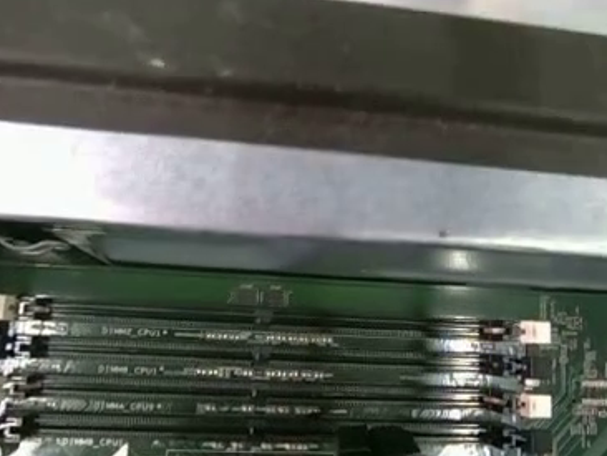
Estimate how far the surface at (70, 80) lies from the surface at (141, 325) in the physical scene. Tell me briefly.
Answer:
About 14.9 centimetres, straight-line.
What's the distance from my viewpoint to the surface at (141, 325)? Tell me briefly.
Answer:
Somewhere near 18.9 centimetres.
Say which is more distant from the camera: the surface at (339, 40) or the surface at (219, 407). Answer in a sentence.
Answer:
The surface at (219, 407) is the farther one.
How much farther away does the surface at (417, 337) sit than the surface at (70, 80)? Answer in a sentence.
Answer:
My estimate is 15.1 centimetres.
From the surface at (417, 337), how far is the surface at (219, 407)? Tell me briefly.
Answer:
Around 6.1 centimetres, point to point.
Tell me the distance from the viewpoint to the surface at (330, 315). Answer in a sentence.
Answer:
I'd estimate 19.6 centimetres.
What's the depth to the surface at (60, 418)? Tell me briefly.
Answer:
About 18.3 centimetres.
